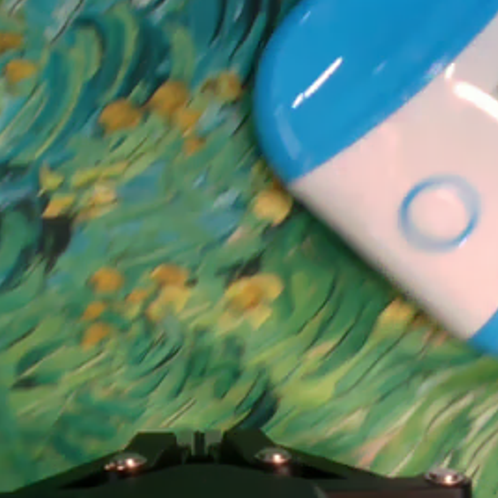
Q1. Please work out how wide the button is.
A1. About 2.8 cm

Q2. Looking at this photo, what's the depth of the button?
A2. About 30.3 cm

